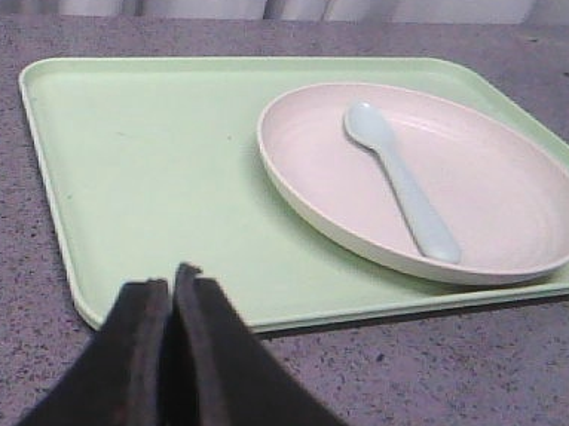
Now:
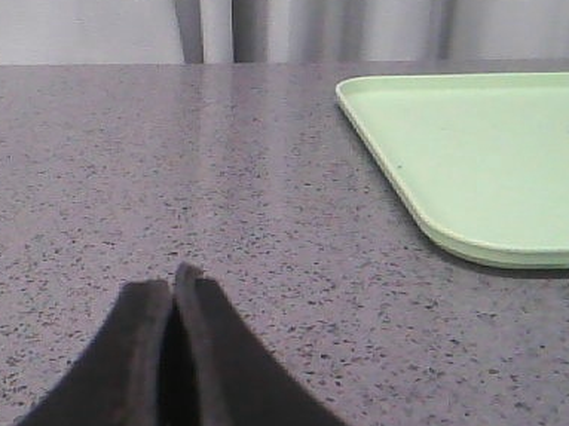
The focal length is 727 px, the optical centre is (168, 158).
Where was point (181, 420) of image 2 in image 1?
on the gripper
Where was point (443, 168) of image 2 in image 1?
[111, 195]
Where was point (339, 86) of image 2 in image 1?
[23, 74]
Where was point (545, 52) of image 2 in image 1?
[229, 15]
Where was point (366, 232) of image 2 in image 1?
[23, 300]
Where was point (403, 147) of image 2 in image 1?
[78, 163]
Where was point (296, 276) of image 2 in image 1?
out of view
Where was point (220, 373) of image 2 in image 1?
on the gripper
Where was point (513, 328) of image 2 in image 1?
out of view
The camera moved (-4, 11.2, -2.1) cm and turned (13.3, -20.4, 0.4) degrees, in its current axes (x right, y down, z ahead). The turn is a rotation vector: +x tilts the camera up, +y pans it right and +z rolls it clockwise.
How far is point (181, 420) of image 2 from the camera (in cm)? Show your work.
In image 1: it moves with the camera, so can't triangulate
Estimated depth ≈ 9.8 cm
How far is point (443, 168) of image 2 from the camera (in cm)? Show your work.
In image 1: (111, 195)
Lens distortion: small
Corrected for the turn = (111, 195) rotated by (-13.3, 20.4, -0.4) degrees = (381, 376)
Shift in y = 376 - 168 = 208 px
Pixels from centre = 376 - 158 = 218 px
Depth = (focal length * move down - pixels from centre * move ahead) / shift = (727 * 11.2 - 218 * (-2.1)) / 208 = (8142.4 - (-457.8)) / 208 = 8600.2 / 208 = 41.3 cm
